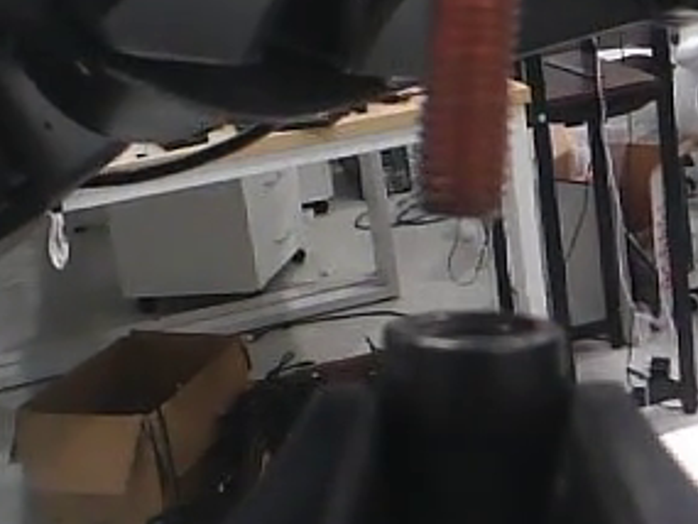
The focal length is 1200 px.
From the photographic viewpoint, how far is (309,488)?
97mm

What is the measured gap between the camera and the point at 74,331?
10.358 ft

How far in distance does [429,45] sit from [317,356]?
276.7 cm

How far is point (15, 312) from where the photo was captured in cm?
335.2

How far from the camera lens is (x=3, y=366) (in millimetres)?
3013

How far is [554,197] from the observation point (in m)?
2.304

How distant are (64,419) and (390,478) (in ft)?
6.769

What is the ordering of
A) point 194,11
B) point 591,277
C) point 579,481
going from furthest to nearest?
point 591,277
point 194,11
point 579,481

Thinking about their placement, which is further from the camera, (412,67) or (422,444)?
(412,67)

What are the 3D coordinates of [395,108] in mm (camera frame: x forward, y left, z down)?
(1789, -69, -229)

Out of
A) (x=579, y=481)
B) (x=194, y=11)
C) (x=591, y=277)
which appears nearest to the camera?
(x=579, y=481)

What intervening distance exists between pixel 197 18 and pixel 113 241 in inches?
123.23

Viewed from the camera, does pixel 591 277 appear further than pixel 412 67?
Yes

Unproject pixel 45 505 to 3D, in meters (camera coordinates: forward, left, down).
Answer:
(2.170, 0.510, 0.408)

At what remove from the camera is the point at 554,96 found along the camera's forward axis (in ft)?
6.997

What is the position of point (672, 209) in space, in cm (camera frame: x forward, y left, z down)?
(234.7, -64.3, -10.2)

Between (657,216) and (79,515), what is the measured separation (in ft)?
4.059

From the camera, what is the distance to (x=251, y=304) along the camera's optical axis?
322.1 centimetres

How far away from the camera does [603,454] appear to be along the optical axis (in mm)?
101

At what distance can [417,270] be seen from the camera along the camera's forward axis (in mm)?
3257

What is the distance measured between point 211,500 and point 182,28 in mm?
2043

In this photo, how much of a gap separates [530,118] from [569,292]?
61.2 centimetres

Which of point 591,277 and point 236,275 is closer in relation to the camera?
point 591,277
